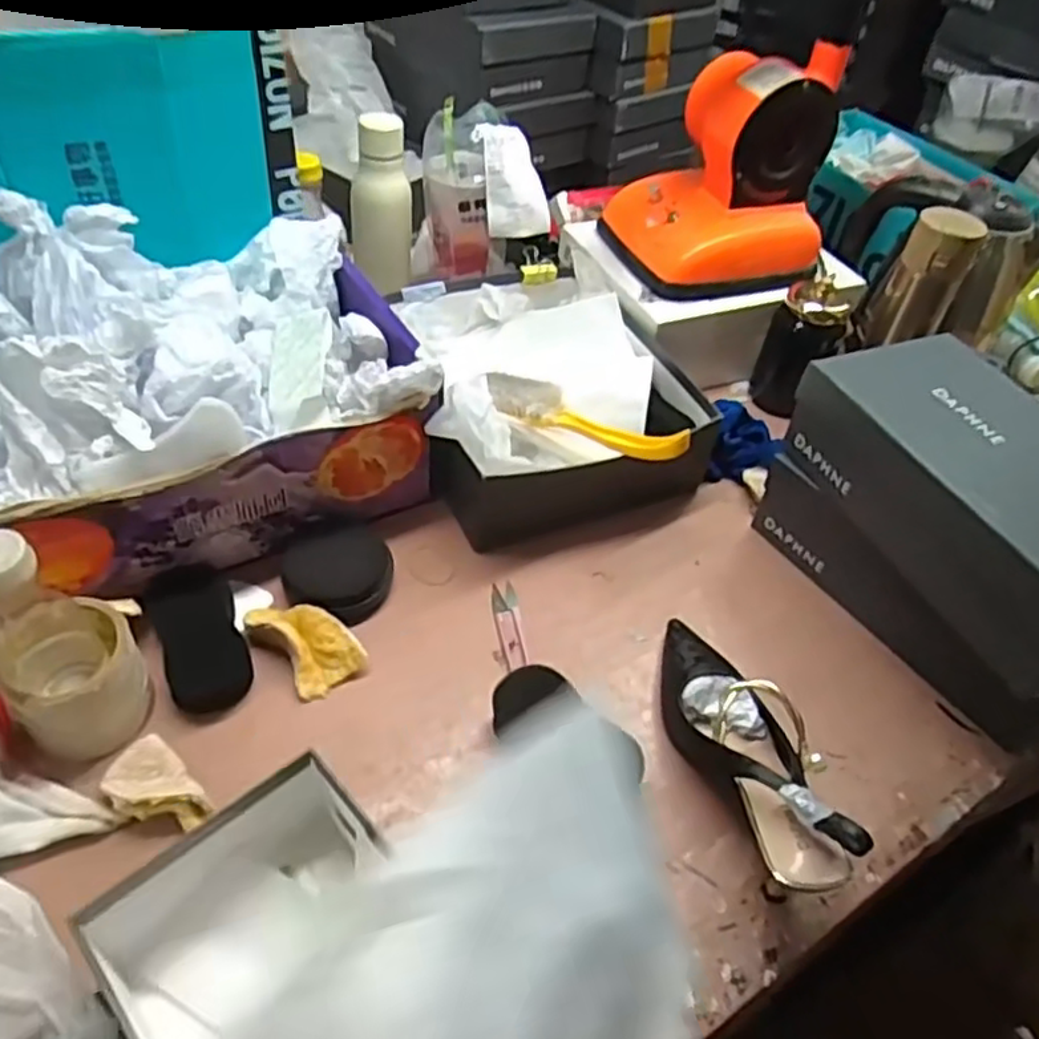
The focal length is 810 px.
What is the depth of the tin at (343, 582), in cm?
69.3
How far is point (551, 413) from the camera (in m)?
0.72
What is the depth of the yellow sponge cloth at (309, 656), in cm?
65.0
